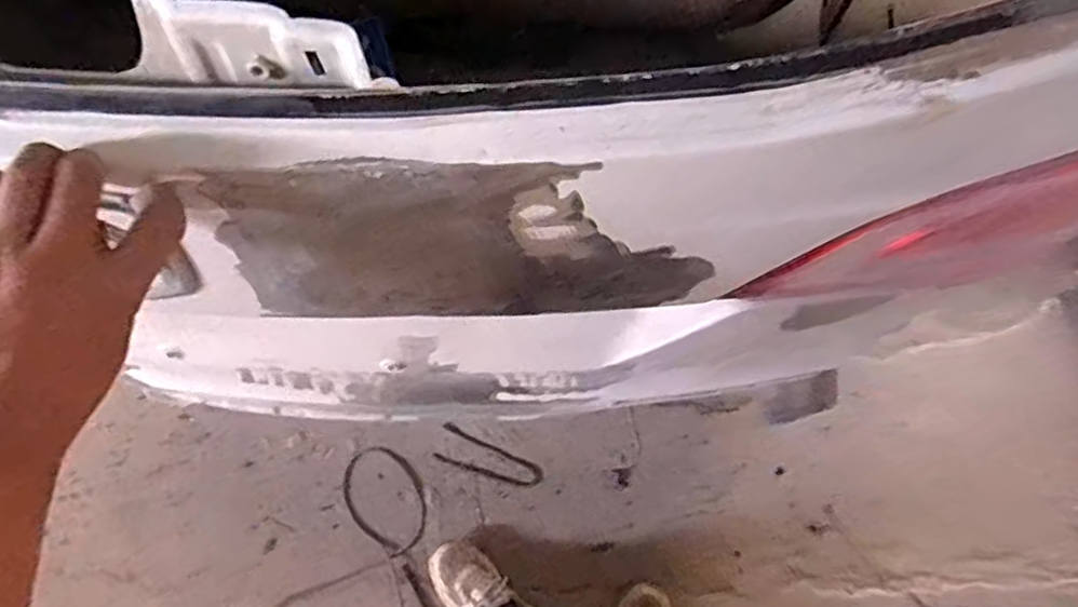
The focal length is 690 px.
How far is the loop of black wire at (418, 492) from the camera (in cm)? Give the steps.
Edge pixels: (389, 448), (389, 555)
Real size ≈ 21.5 cm
Size in pixels = 555 − 448 = 107 px
Depth = focal length × real size ÷ size in pixels = 690 × 21.5 ÷ 107 = 138.6 cm
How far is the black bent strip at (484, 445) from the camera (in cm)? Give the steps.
Edge pixels: (442, 427), (543, 477)
Real size ≈ 23.1 cm
Size in pixels = √((543 − 442)² + (477 − 427)²) = 113 px
Depth = focal length × real size ÷ size in pixels = 690 × 23.1 ÷ 113 = 141.1 cm
